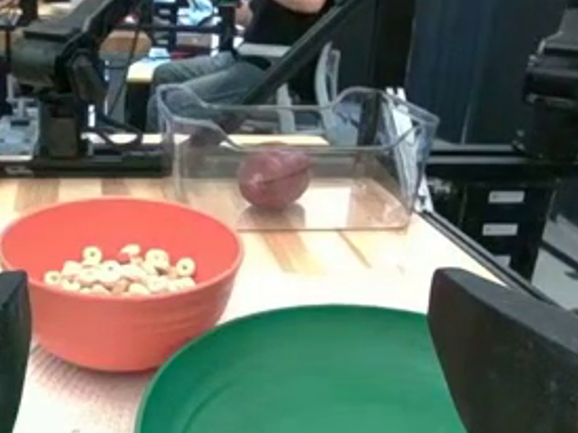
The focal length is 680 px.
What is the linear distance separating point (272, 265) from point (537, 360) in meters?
0.503

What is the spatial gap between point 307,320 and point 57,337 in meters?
0.148

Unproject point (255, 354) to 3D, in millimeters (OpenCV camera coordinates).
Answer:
(-21, 79, 398)

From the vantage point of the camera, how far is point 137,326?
0.364m

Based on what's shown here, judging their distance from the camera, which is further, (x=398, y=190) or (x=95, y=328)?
(x=398, y=190)

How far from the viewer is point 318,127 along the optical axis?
0.774 metres

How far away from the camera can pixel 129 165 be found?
74.6cm

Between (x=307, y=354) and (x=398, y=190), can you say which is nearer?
(x=307, y=354)

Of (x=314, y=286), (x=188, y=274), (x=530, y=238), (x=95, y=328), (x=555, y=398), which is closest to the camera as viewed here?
(x=555, y=398)

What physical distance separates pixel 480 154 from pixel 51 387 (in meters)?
0.683

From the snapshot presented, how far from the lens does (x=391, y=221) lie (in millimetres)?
703

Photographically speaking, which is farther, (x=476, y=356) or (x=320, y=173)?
(x=320, y=173)

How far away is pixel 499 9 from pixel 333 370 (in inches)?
130.79

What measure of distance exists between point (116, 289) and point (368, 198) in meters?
0.331

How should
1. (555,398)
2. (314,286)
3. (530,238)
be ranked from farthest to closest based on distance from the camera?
1. (530,238)
2. (314,286)
3. (555,398)

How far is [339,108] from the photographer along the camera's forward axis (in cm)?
78.2

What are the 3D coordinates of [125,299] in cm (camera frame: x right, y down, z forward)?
(-8.6, 4.3, 34.9)

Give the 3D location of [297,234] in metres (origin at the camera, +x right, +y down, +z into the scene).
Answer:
(0.005, 0.016, 0.660)

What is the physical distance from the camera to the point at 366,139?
2.565ft

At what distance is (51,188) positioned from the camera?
27.06 inches

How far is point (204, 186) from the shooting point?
0.647 metres

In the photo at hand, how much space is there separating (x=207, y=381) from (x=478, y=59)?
3427 millimetres

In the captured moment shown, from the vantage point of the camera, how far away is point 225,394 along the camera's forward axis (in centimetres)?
37.4
